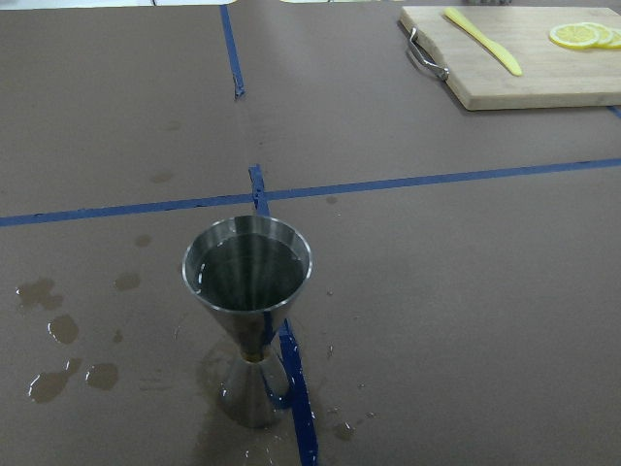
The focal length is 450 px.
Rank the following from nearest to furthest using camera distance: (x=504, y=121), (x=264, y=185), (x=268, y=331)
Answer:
(x=268, y=331) < (x=264, y=185) < (x=504, y=121)

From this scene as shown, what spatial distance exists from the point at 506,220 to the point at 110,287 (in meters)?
0.299

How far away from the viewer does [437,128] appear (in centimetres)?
44.6

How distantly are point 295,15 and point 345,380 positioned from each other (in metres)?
0.523

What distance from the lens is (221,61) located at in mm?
513

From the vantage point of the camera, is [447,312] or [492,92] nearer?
[447,312]

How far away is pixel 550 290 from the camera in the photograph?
314 mm

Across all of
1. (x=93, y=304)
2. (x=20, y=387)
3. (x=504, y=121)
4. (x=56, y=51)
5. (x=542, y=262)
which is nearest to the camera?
(x=20, y=387)

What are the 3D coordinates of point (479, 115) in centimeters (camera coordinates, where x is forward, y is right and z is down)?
(46.7, 17.5, -12.5)

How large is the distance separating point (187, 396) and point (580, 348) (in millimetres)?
242

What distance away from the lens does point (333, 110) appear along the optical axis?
17.98 inches

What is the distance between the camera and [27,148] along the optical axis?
387 millimetres

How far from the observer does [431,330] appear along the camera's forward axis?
287mm

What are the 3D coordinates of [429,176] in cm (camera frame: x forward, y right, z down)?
(39.4, 10.3, -5.2)

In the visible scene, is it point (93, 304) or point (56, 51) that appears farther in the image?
point (56, 51)

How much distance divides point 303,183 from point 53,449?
0.811ft

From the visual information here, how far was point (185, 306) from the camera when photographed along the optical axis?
0.947 ft

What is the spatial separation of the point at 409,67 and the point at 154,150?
1.026ft

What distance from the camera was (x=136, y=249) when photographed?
0.318m

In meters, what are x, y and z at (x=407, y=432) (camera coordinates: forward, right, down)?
(0.242, 0.052, 0.106)

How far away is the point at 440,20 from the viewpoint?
584 mm

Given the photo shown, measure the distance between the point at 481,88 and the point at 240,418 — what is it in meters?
0.400

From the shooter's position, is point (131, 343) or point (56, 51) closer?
point (131, 343)
